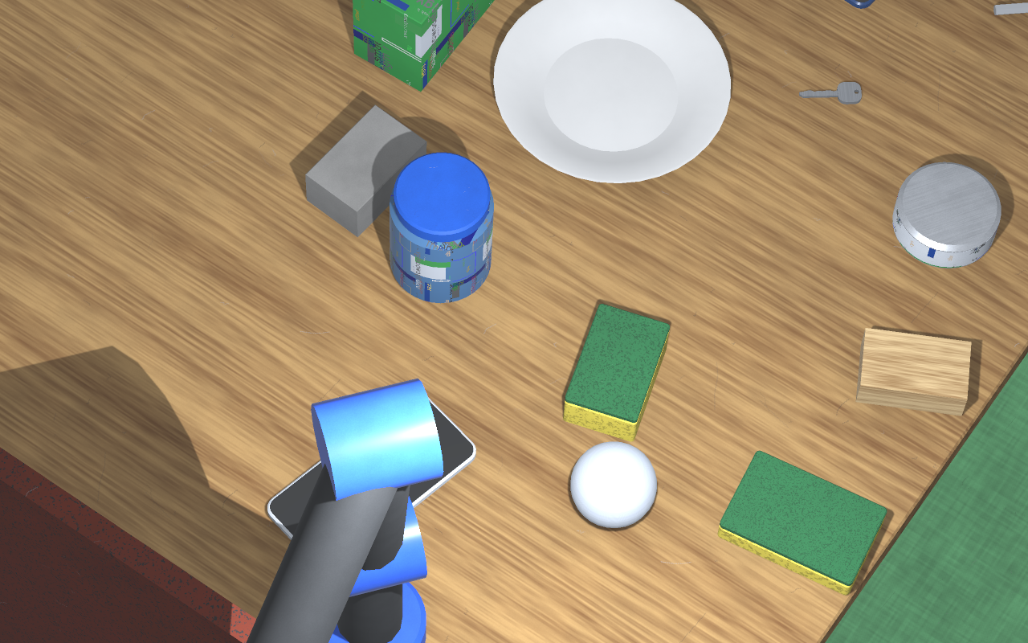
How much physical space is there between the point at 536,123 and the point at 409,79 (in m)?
0.113

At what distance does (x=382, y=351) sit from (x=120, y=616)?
0.318 m

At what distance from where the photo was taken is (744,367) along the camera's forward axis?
8.035 feet

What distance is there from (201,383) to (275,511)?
13.1 centimetres

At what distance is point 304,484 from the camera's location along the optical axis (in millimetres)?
2379

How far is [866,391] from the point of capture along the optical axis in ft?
7.937

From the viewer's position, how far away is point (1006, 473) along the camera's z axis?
130.19 inches

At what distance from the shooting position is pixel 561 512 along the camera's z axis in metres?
2.383

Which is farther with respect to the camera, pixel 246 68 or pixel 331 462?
pixel 246 68

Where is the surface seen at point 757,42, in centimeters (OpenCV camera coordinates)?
(20.7, -23.7, 260.0)

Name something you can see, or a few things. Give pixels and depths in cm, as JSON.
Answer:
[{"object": "box", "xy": [363, 170], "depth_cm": 247.7}, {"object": "sponge", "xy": [801, 522], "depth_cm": 235.8}]

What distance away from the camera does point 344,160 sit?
8.140 feet

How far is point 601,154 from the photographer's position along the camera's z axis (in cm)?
253.4

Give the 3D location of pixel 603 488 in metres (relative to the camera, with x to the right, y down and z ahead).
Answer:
(0.068, 0.127, 2.327)

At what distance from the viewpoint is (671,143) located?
2537 mm

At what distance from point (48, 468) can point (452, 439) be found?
0.316 meters

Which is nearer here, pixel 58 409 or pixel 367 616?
pixel 367 616
